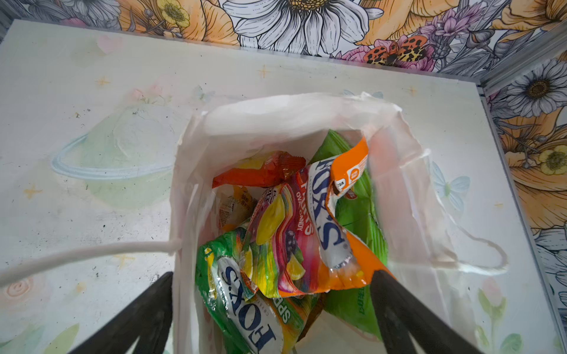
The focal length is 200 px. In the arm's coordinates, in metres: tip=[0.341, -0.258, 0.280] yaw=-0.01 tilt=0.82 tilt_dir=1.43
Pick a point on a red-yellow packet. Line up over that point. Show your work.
Red-yellow packet: at (306, 256)
Spot straight below the gripper: (262, 271)
Error right in the picture ≈ 0.027 m
Error up in the picture ≈ 0.011 m
Picture right, in the arm's axes = (cos(yaw), sin(yaw)) = (cos(-0.01), sin(-0.01)) = (1.000, -0.010)
Picture up, in the arm's axes = (-sin(yaw), cos(yaw)) = (0.010, 1.000)
Move = error right × picture right + error up × picture up = 0.027 × (1.000, -0.010) + 0.011 × (0.010, 1.000) = (0.027, 0.011) m
Target = tip + move = (0.341, -0.258) + (0.027, 0.011) = (0.368, -0.247) m
Distance to move = √(0.027² + 0.011²) = 0.029 m
Lined up before the move (within 0.02 m)? 0.029 ≥ 0.02, so no
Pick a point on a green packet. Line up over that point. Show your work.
Green packet: at (357, 203)
Spot straight below the gripper: (262, 271)
Error right in the picture ≈ 0.084 m
Error up in the picture ≈ 0.052 m
Picture right, in the arm's axes = (cos(yaw), sin(yaw)) = (cos(-0.01), sin(-0.01)) = (1.000, -0.010)
Picture up, in the arm's axes = (-sin(yaw), cos(yaw)) = (0.010, 1.000)
Move = error right × picture right + error up × picture up = 0.084 × (1.000, -0.010) + 0.052 × (0.010, 1.000) = (0.085, 0.051) m
Target = tip + move = (0.341, -0.258) + (0.085, 0.051) = (0.426, -0.207) m
Distance to move = √(0.085² + 0.051²) = 0.099 m
Lined up before the move (within 0.02 m)? 0.099 ≥ 0.02, so no
